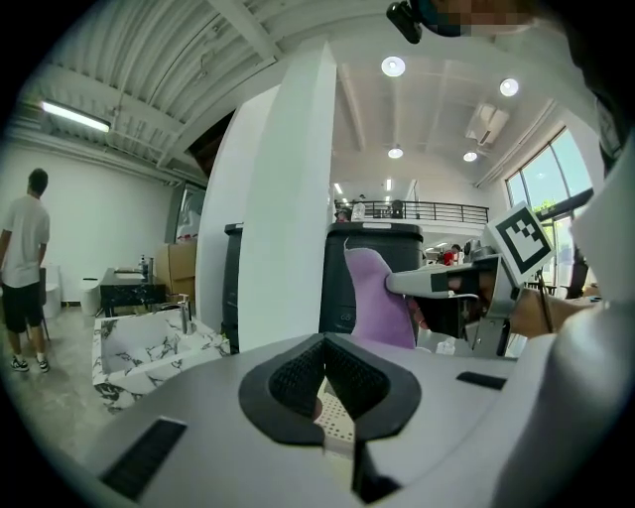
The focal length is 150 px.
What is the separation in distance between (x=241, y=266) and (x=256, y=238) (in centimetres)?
10.8

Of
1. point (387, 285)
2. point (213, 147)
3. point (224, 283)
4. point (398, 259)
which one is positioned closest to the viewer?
point (387, 285)

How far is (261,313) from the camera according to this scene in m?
0.43

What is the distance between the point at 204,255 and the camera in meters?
0.99

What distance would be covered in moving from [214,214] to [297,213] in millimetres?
1023

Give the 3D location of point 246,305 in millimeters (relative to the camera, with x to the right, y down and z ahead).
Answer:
(-239, 158, 447)

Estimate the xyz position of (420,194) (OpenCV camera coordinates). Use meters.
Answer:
(3.852, -2.382, 4.918)

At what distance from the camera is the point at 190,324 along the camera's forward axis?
476 mm

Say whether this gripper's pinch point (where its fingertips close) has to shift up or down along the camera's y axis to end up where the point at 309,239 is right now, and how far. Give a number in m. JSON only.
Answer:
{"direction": "up", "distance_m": 0.107}

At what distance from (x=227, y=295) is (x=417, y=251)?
1.20m

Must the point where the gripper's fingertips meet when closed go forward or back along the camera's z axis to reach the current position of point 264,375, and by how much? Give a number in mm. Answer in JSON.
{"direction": "back", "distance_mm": 59}

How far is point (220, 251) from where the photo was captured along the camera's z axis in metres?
1.09

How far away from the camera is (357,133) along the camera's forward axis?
14.643 ft

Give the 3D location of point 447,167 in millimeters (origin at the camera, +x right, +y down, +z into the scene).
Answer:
(4880, -3426, 4177)

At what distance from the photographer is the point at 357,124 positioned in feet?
13.39

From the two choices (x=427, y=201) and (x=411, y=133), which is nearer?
(x=411, y=133)

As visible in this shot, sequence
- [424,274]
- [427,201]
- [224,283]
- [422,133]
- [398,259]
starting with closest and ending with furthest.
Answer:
[424,274], [398,259], [224,283], [422,133], [427,201]

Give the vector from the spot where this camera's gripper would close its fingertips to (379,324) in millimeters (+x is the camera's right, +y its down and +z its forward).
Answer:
(67, 34, 64)

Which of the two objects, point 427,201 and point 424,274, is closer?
point 424,274

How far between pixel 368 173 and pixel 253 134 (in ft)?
17.57

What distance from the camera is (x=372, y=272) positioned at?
0.631 feet

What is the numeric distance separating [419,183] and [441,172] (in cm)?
98.5

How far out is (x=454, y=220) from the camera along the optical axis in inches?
173.46

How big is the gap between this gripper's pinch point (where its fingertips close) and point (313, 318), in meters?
0.47

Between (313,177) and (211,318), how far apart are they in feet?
4.18

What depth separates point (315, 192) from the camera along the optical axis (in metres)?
0.48

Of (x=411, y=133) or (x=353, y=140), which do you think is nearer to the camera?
(x=411, y=133)
